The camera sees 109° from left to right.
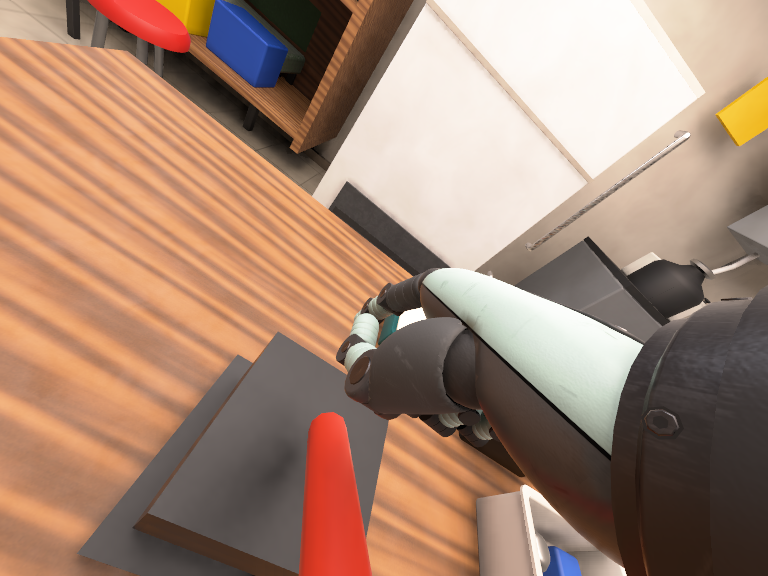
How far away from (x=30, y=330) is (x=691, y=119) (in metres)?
3.377

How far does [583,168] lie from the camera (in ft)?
5.004

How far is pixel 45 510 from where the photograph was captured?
0.198 meters

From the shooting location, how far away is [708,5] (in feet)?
5.587

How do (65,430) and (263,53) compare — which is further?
(263,53)

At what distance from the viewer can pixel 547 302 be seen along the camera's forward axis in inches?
2.85

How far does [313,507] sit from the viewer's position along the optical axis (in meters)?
0.126

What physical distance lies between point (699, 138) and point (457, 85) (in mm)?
2099

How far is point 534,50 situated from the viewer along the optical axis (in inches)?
50.92

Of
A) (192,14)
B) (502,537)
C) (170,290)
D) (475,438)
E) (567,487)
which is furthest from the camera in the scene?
(192,14)

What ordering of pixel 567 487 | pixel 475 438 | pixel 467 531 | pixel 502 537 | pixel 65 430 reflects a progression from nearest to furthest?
pixel 567 487 < pixel 475 438 < pixel 65 430 < pixel 502 537 < pixel 467 531

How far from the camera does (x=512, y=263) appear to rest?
9.678 feet

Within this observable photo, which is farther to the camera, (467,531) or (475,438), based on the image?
(467,531)

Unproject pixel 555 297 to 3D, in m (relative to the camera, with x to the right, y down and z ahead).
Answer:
(1.263, 0.070, 2.021)

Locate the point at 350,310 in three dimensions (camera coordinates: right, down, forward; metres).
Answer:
(-0.062, 0.042, 0.511)

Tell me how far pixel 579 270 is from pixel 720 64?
1.606 metres

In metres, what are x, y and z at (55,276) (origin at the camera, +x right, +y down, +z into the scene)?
(-0.333, -0.012, 0.278)

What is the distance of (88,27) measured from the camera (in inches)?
70.14

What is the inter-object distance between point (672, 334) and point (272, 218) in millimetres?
566

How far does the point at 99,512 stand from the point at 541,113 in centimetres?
192.5

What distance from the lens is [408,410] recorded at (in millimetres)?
89

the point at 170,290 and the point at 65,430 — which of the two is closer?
the point at 65,430

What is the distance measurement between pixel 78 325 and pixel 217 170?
354mm
